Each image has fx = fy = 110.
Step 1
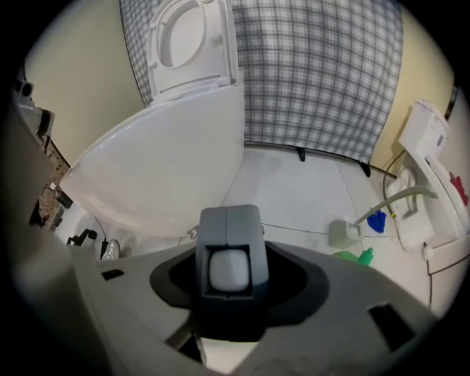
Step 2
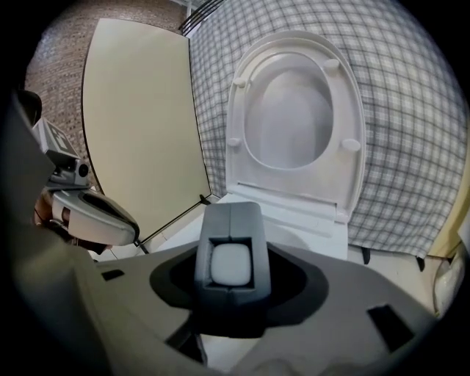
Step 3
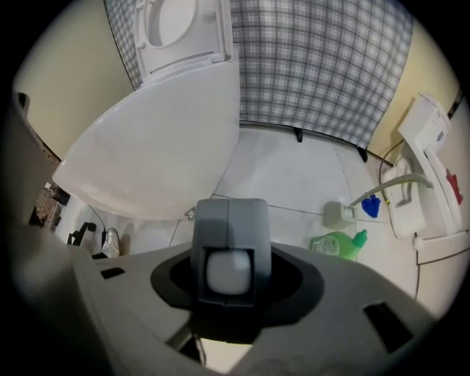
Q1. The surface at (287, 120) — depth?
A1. 23.4 inches

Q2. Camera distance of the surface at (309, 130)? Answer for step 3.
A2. 23.8 inches

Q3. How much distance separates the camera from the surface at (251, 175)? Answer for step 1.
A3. 24.0 inches

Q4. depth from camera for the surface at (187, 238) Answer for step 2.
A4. 9.4 inches

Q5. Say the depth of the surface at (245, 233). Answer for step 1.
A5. 2.7 inches

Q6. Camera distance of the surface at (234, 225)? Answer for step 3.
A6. 2.7 inches

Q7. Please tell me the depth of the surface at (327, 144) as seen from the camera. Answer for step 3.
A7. 23.8 inches

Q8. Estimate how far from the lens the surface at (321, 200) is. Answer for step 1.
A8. 18.2 inches

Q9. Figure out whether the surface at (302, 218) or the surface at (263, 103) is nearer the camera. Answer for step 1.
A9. the surface at (302, 218)

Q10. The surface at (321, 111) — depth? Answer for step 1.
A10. 17.6 inches

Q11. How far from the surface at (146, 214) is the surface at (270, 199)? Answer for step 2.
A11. 35.2 inches

